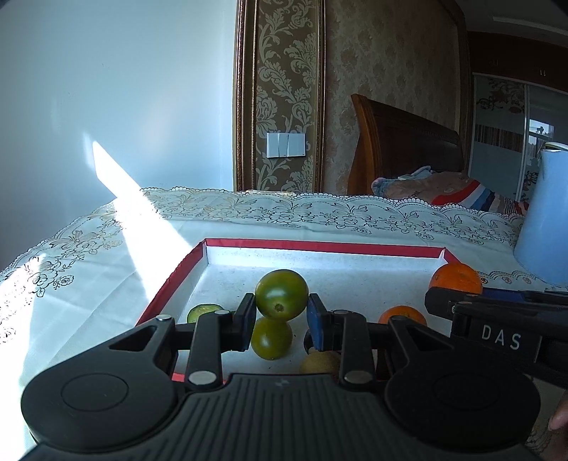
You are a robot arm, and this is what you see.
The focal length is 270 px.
the spot at (174, 313) depth from viewpoint (cm): 22.3
Euclidean the spot at (174, 313)–the spot at (458, 229) (cm): 53.3
the spot at (373, 156) distance from the green tomato @ (281, 294) (cm): 115.4
est. distance the spot at (336, 161) to the spot at (433, 207) (cm): 68.7
spatial distance the spot at (288, 141) to the spot at (202, 135) (cm): 31.4
the green tomato @ (281, 294) z distance from camera (cm): 14.4
the spot at (373, 156) camera range (cm): 113.9
